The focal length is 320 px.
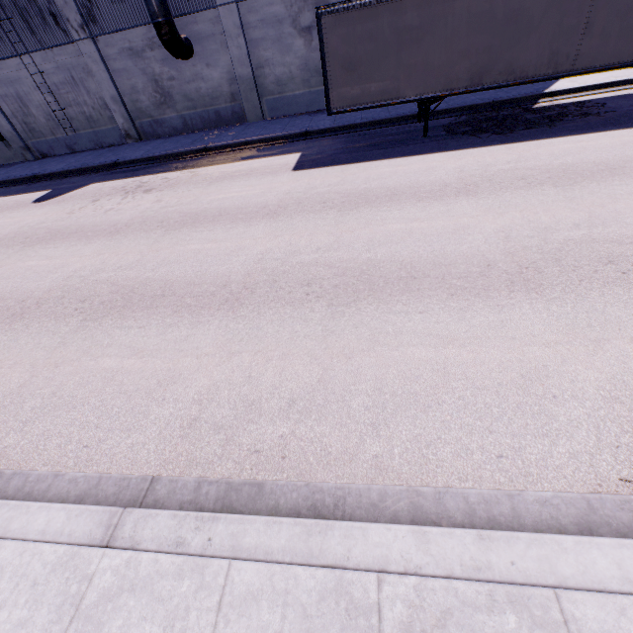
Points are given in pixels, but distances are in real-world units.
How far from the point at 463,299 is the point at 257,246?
183 inches

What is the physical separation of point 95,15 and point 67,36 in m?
2.09

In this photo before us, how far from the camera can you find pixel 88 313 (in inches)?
257

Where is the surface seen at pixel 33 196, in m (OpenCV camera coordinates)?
(-13.16, -5.58, 14.70)

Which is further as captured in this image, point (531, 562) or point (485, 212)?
point (485, 212)

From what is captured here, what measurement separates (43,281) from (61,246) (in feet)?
6.84

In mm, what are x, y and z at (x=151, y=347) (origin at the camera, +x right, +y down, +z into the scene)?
(-2805, 531, 5391)

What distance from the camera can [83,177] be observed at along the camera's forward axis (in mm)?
15914

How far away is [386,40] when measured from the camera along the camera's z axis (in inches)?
391

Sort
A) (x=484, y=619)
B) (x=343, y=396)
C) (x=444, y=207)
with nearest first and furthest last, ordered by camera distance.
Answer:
1. (x=484, y=619)
2. (x=343, y=396)
3. (x=444, y=207)

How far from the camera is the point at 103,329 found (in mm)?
6000

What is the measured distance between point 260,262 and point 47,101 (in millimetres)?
22246

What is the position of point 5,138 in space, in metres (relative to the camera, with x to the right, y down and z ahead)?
(-20.19, -11.53, 20.55)

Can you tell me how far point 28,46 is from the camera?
1712 cm

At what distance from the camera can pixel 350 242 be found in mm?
6914

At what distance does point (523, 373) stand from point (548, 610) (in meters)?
2.36

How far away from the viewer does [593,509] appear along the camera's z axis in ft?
9.01

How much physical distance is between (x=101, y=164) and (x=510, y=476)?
20812 millimetres

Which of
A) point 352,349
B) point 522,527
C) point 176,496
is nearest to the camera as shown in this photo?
point 522,527

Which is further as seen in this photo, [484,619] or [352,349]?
[352,349]

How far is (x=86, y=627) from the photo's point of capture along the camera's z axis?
2.55m

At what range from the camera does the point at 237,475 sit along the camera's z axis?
3.54m
